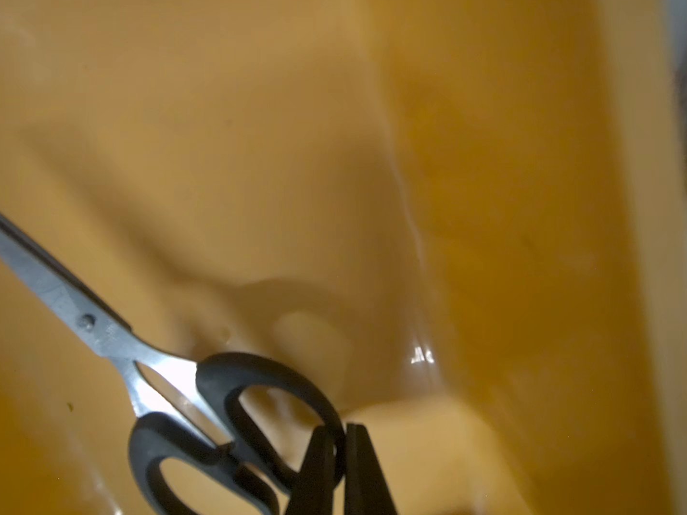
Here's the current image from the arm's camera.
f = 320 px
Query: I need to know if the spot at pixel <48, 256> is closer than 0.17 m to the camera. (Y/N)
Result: Y
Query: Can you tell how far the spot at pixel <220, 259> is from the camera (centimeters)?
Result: 9 cm
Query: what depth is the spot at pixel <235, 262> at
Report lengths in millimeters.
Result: 95 mm
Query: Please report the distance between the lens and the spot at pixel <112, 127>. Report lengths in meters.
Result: 0.09 m
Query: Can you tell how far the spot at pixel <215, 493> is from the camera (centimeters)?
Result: 11 cm
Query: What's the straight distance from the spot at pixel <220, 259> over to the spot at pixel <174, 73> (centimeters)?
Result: 5 cm
